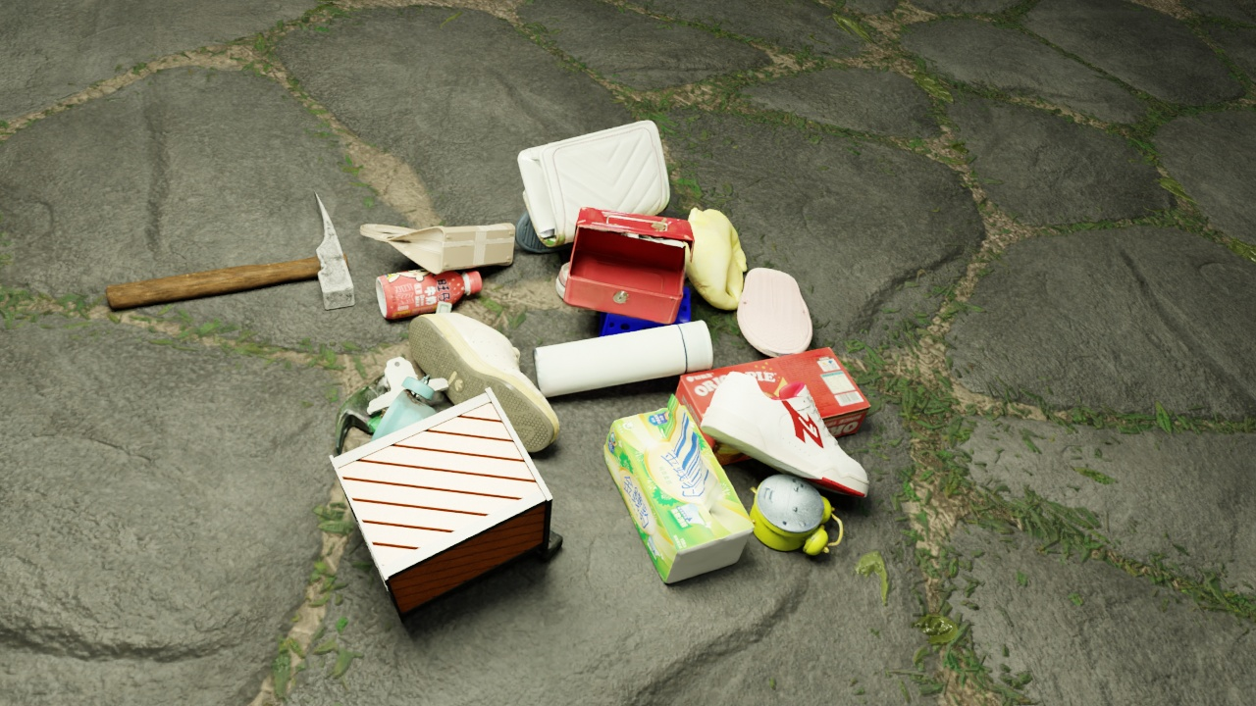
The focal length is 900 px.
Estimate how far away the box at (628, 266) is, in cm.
119.3
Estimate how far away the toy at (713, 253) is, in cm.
135.0
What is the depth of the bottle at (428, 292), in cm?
123.2
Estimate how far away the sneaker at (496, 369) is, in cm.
114.1
